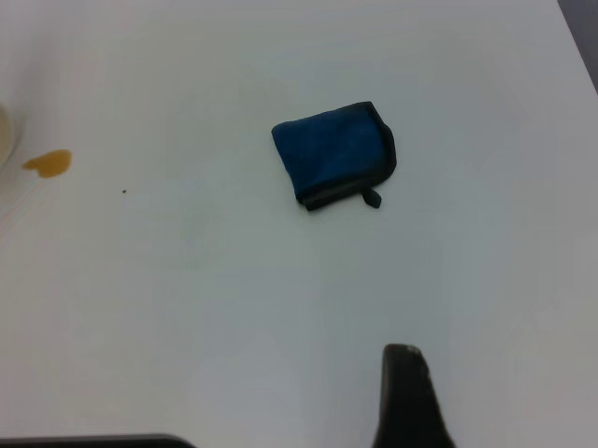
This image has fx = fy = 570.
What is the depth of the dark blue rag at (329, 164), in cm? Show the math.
True span ~ 11.2 cm
Endpoints: (290, 175), (394, 148)
Apparent span = sqrt((394 - 290)**2 + (175 - 148)**2) = 107 px
Distance = focal length * true span / apparent span = 570 * 11.2 / 107 = 59.7 cm
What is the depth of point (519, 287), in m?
0.505
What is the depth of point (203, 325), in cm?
50.0
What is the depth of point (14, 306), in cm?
52.0
